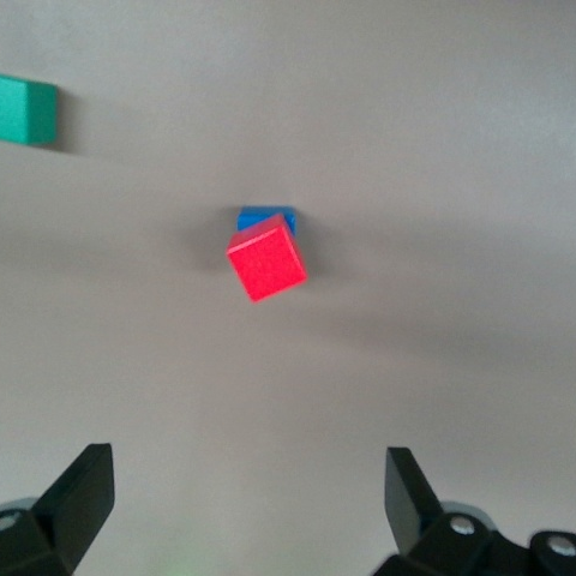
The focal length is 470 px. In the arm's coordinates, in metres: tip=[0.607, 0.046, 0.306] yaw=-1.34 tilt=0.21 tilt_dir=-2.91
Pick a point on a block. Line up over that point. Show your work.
Block: pixel (11, 108)
Going straight down, the gripper lands at: (268, 278)
Error right in the picture ≈ -0.203 m
Error up in the picture ≈ 0.130 m
Picture right, in the arm's axes = (cos(yaw), sin(yaw)) = (cos(-1.34), sin(-1.34)) = (0.229, -0.973)
Picture up, in the arm's axes = (-sin(yaw), cos(yaw)) = (0.973, 0.229)
Move = error right × picture right + error up × picture up = -0.203 × (0.229, -0.973) + 0.130 × (0.973, 0.229) = (0.080, 0.227) m
Target = tip + move = (0.607, 0.046) + (0.080, 0.227) = (0.687, 0.273) m
Distance to move = √(0.080² + 0.227²) = 0.241 m
Lined up before the move (within 0.02 m)? 0.241 ≥ 0.02, so no
